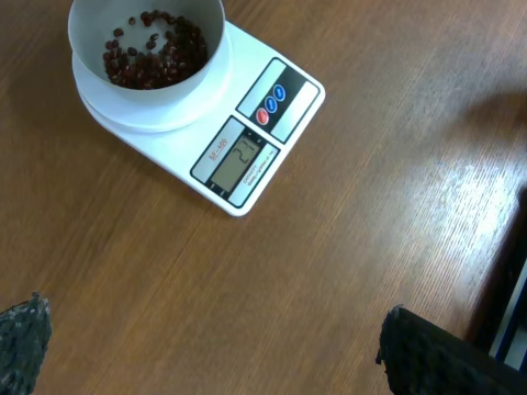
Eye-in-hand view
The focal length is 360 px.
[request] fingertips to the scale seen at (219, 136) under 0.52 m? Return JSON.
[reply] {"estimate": true}
